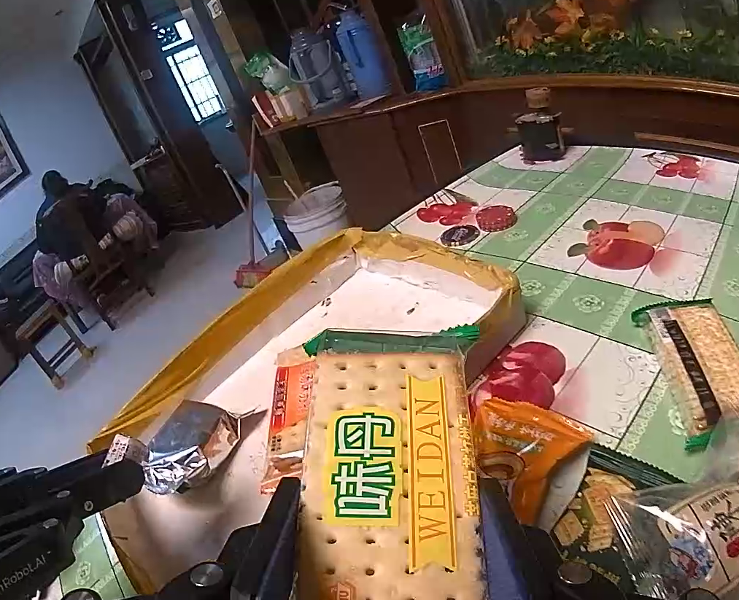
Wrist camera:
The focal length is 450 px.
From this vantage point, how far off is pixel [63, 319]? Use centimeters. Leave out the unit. 267
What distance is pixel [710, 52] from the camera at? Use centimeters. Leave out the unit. 76
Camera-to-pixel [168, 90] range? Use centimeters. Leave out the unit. 321
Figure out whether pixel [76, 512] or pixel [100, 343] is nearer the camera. pixel [76, 512]
